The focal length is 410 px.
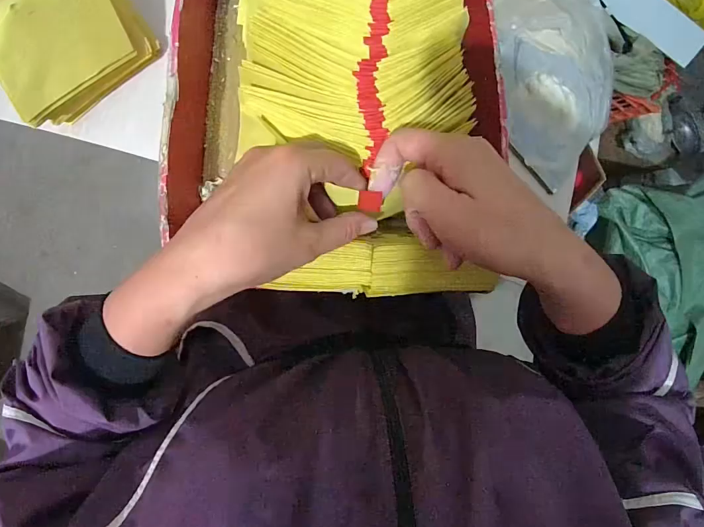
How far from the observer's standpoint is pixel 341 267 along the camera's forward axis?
11.11 inches

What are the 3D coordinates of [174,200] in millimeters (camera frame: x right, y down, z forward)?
(-144, -52, 307)

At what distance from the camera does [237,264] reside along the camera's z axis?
0.680 feet

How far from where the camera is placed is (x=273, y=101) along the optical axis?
272mm

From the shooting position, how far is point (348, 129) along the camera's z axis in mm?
280

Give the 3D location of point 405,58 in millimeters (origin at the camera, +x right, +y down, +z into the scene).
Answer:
(45, -156, 282)

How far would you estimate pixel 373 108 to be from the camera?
0.930 feet

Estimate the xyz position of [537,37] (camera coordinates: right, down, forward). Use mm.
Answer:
(256, -295, 439)

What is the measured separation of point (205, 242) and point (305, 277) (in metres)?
0.09

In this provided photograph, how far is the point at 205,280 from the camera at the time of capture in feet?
0.66

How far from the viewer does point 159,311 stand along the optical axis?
7.84 inches

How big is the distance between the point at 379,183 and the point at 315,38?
125mm

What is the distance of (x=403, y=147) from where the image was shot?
0.24 meters

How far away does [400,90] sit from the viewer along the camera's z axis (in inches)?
11.16

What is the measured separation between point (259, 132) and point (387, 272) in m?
0.14
